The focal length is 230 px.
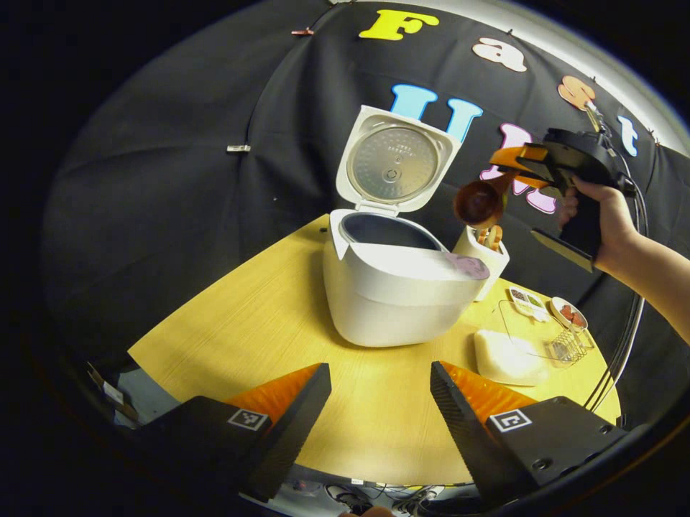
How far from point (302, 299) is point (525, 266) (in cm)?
84.3

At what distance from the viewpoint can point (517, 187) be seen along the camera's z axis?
613 millimetres

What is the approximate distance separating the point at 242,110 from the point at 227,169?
261 mm

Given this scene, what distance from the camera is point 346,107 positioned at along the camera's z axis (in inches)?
25.44

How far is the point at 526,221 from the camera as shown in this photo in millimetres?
649

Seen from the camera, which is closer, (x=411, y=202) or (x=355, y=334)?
(x=355, y=334)

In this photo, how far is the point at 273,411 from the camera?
84 millimetres

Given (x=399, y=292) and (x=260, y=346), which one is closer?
(x=399, y=292)

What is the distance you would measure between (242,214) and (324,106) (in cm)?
55.8

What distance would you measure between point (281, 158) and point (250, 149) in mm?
136

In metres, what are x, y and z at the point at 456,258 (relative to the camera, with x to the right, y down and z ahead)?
(0.158, 0.000, 0.301)

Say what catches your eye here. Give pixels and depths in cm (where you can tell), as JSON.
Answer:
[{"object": "round plate", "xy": [567, 314]}, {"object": "small wire rack", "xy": [571, 346]}, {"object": "yellow bench", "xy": [254, 323], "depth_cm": 35.8}, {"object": "divided dish", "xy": [526, 298], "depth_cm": 57.7}, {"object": "white block", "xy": [506, 357], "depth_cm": 29.9}, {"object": "clear container", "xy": [538, 327]}]

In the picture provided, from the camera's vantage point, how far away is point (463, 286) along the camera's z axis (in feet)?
0.895

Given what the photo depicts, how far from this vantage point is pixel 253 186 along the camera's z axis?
0.808 m

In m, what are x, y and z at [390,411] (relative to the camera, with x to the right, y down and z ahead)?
(0.055, 0.247, 0.253)

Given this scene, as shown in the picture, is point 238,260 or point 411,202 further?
point 238,260

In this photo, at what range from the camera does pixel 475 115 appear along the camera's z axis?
0.549 meters

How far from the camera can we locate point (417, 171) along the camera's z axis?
0.460 meters
